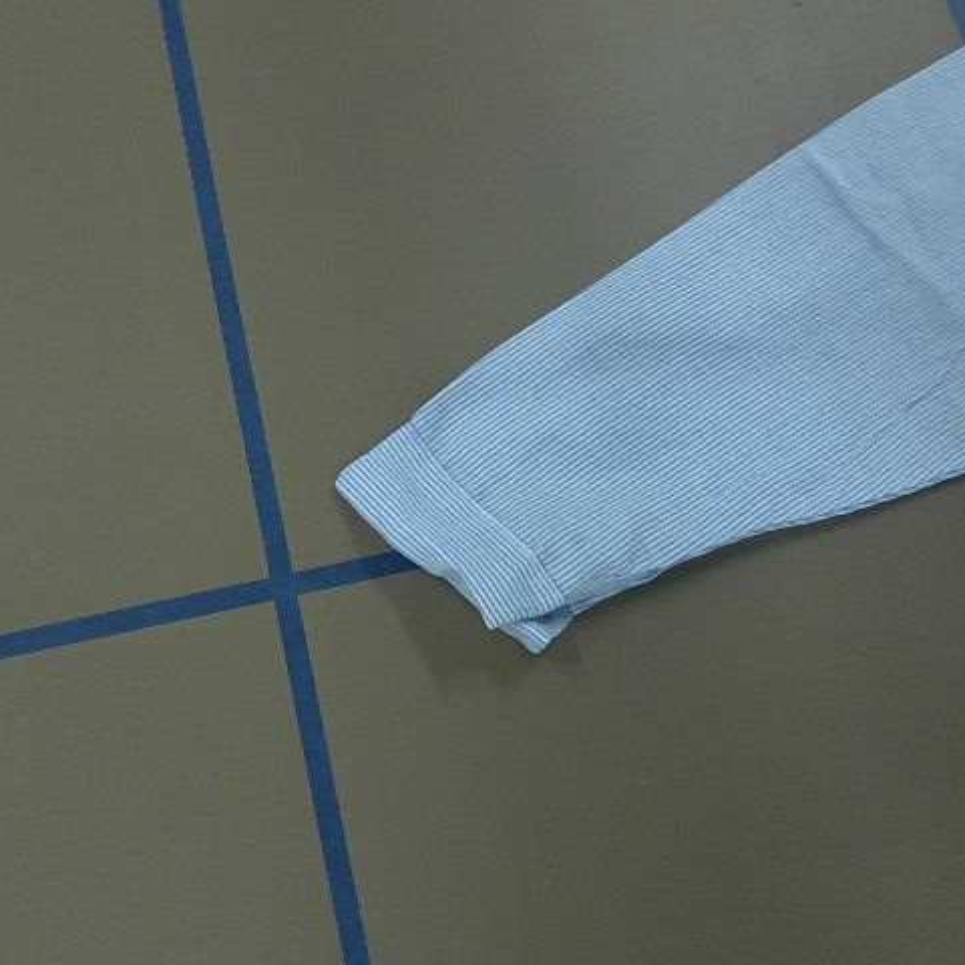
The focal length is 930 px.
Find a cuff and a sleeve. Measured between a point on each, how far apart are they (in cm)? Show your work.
Cuff: at (397, 487), depth ≈ 40.5 cm
Sleeve: at (823, 350), depth ≈ 43.8 cm
Offset in the image plane ≈ 20.9 cm
Depth offset = 43.8 - 40.5 = 3.3 cm
Straight-line distance = sqrt(offset in the image plane^2 + depth offset^2) = sqrt(20.9^2 + 3.3^2) = 21.2 cm
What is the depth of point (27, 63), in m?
0.445
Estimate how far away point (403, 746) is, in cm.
38.6
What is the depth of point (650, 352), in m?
0.428
